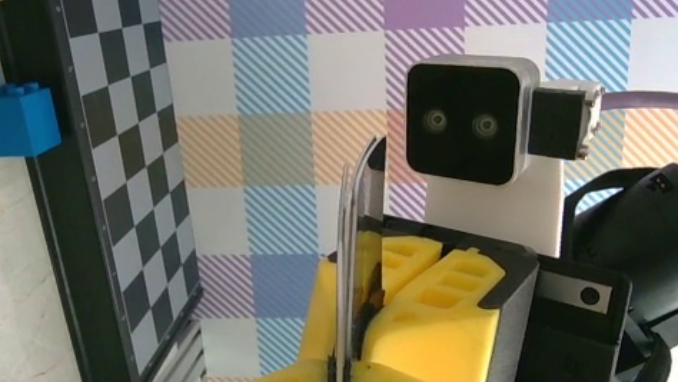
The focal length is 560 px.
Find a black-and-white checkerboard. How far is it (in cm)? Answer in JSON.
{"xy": [120, 73], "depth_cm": 45.4}
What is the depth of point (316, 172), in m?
0.679
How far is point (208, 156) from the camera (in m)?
0.683
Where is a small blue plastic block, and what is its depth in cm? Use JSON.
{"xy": [19, 120], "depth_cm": 34.9}
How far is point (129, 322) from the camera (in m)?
0.459
